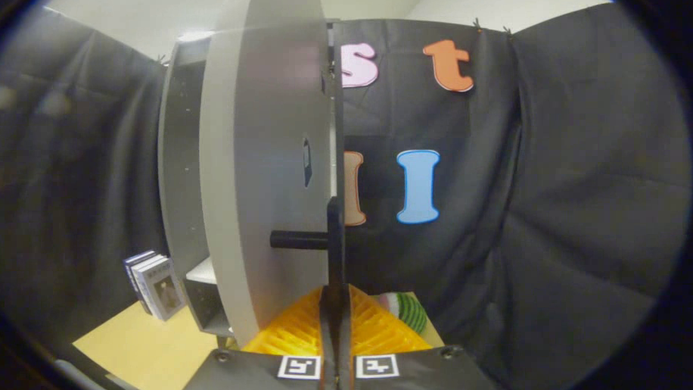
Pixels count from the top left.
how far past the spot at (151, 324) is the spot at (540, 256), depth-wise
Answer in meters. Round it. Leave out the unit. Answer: 0.15
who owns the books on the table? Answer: can't tell from the photo
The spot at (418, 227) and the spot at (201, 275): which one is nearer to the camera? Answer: spot at (201, 275)
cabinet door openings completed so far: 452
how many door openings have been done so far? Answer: 452 door openings
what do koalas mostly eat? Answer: koalas mostly eat eucalyptus leaves.
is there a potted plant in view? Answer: no, there's no potted plant in view.
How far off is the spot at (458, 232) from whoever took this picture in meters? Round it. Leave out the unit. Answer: 0.91
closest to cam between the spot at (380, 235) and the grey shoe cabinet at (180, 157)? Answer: grey shoe cabinet at (180, 157)
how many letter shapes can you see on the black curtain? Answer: there are four letter shapes on the curtain.
